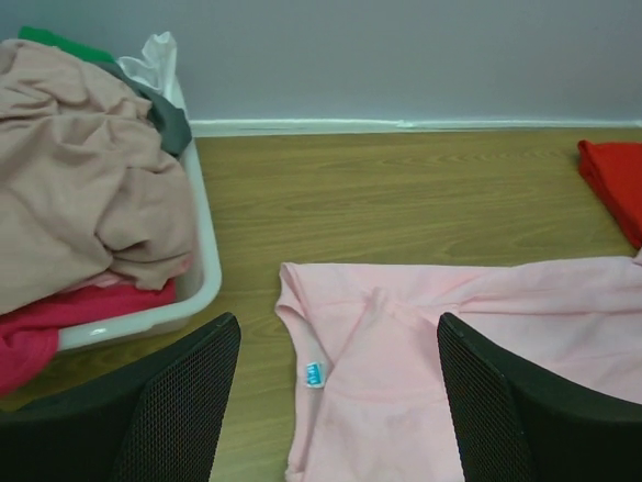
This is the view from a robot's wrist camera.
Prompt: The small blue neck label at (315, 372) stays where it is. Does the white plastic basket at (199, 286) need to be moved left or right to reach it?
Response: right

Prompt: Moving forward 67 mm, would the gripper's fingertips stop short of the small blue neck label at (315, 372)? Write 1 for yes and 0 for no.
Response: 1

